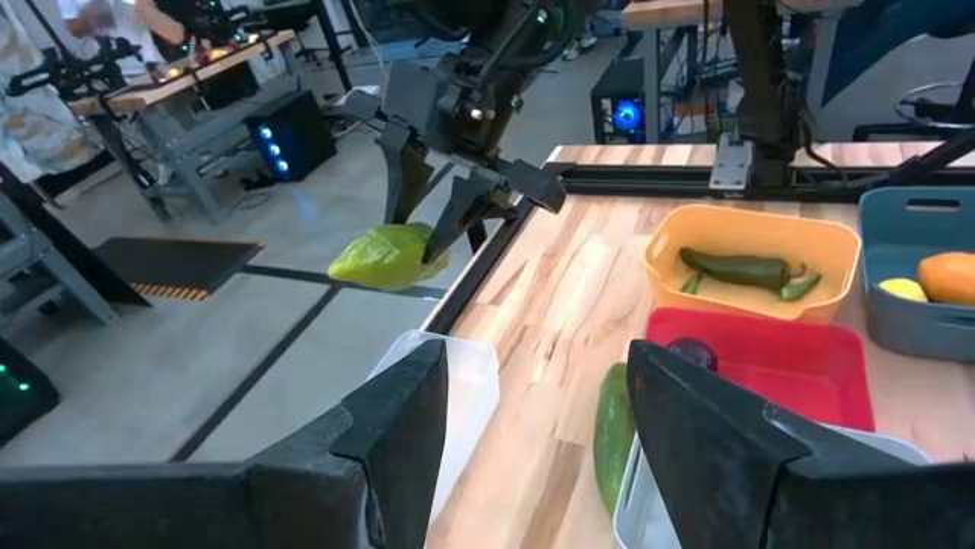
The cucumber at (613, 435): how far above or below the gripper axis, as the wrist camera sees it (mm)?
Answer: down 227 millimetres
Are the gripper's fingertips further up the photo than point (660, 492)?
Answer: yes
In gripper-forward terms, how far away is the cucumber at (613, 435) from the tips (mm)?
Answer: 273 millimetres
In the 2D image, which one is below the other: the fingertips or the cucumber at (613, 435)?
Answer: the cucumber at (613, 435)
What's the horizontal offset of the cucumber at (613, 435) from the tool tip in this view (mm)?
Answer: right 98 millimetres
